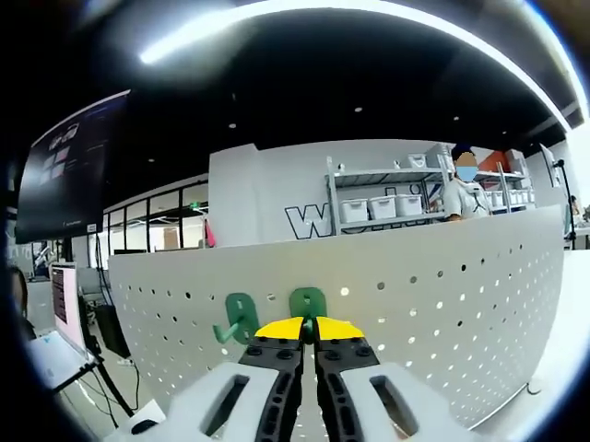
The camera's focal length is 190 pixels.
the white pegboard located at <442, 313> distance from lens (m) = 0.1
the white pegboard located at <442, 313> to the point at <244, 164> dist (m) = 2.9
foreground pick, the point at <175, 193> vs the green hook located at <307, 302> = green hook located at <307, 302>
